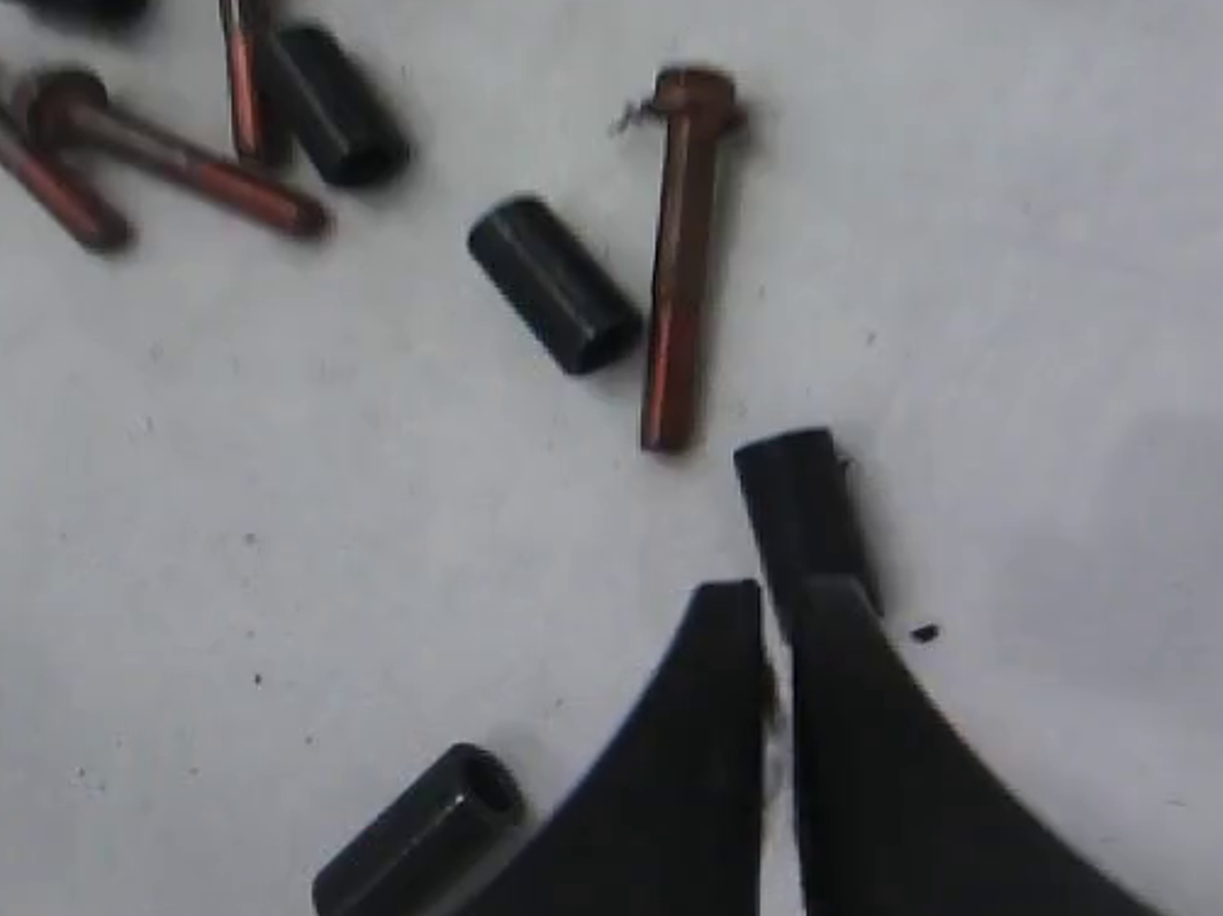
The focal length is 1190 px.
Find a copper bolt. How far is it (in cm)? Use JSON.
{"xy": [62, 103], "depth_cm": 26.1}
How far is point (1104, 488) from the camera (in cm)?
20.9
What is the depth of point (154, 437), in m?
0.253
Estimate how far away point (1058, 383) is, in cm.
21.4
